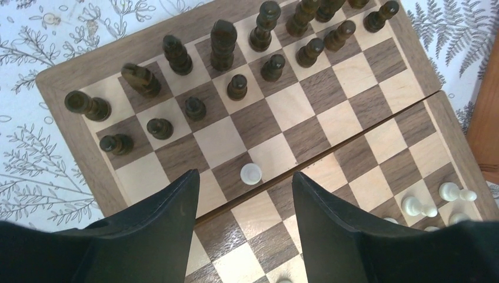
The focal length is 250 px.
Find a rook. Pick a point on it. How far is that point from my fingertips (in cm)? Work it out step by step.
Where the fingertips would meet: pixel (247, 176), depth ≈ 14.9 cm
Rook: pixel (82, 104), depth ≈ 15.2 cm
Forward = object depth - fingertip depth = 15.2 - 14.9 = 0.3 cm
Right of the fingertips ≈ -10.0 cm
Down from the fingertips ≈ -4.3 cm
Total distance = √(forward² + right² + down²) = √(0.3² + (-10.0)² + (-4.3)²) = 10.9 cm
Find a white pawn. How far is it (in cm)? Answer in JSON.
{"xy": [449, 191], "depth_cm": 20.7}
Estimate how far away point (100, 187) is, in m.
0.18
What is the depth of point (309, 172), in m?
0.20
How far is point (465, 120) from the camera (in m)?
0.25
